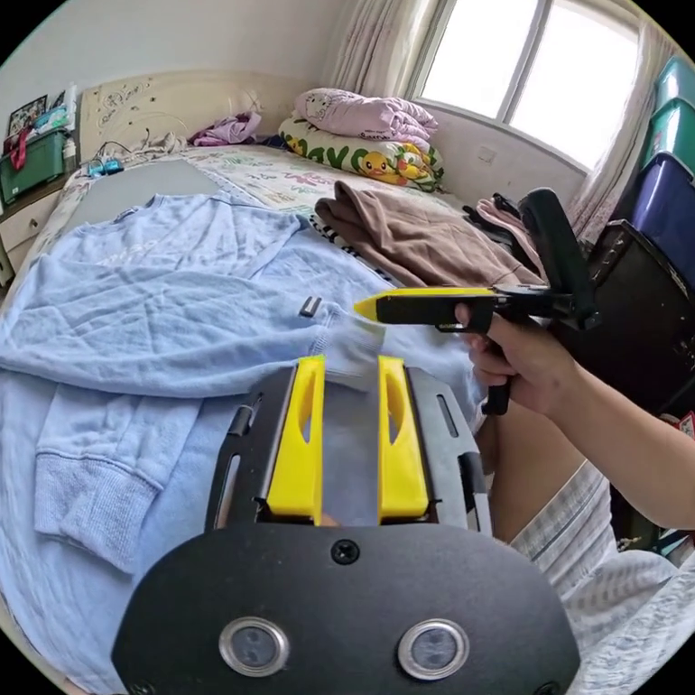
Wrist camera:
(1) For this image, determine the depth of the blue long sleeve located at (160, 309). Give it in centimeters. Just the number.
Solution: 21.1
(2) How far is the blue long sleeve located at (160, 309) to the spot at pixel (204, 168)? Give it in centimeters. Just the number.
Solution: 92.1
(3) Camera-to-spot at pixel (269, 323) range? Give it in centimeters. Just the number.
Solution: 23.2
